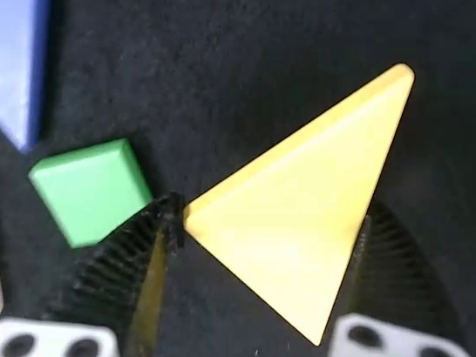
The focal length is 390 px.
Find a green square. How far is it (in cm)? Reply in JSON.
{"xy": [91, 188], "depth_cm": 13.4}
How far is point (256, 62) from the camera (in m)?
0.123
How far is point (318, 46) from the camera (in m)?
0.121
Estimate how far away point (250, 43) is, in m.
0.121
